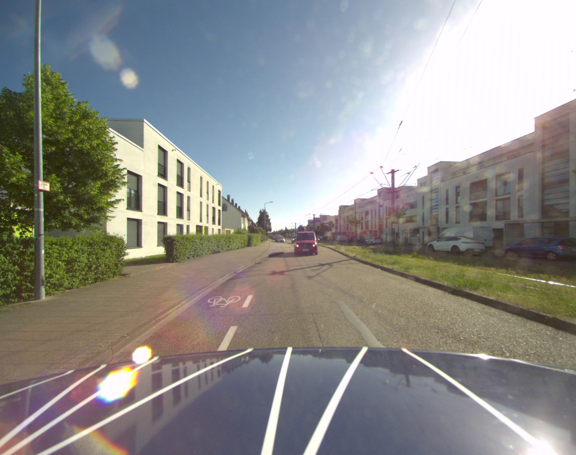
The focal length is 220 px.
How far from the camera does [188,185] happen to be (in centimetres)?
2214

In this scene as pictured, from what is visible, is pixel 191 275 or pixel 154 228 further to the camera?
pixel 154 228

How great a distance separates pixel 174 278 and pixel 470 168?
40260mm

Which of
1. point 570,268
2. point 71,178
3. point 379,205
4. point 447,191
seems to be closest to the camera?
point 71,178

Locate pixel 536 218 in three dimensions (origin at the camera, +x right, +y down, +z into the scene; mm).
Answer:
(21219, -747, 18855)

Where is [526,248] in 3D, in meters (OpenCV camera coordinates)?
(16.94, 1.50, 15.61)

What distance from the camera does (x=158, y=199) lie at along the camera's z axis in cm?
1692

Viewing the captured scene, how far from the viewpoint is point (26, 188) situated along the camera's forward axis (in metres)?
5.53

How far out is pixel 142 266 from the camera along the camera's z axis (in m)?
10.9

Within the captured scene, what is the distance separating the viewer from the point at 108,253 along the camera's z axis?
717 cm

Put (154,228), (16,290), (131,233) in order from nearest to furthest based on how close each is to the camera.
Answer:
(16,290) < (131,233) < (154,228)

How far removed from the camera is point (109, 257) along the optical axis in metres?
7.21

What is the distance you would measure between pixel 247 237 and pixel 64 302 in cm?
2099

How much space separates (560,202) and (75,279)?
110ft

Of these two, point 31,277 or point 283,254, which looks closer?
point 31,277

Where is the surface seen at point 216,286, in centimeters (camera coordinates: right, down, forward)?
(-239, 195, 730)

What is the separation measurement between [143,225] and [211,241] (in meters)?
4.39

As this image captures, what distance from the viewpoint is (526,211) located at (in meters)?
22.5

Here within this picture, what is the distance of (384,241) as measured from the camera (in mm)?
45541

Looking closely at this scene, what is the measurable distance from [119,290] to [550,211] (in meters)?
34.2

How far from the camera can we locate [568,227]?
1909 cm

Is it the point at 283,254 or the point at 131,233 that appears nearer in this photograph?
the point at 131,233

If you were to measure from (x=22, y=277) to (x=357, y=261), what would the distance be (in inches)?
502
